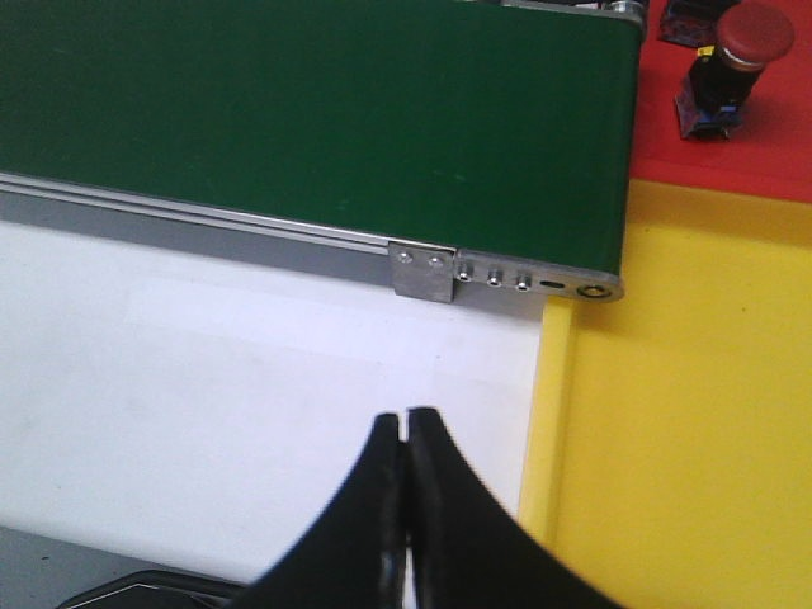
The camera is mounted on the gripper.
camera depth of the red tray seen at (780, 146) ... 38 cm
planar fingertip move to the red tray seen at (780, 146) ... right 23 cm / up 2 cm
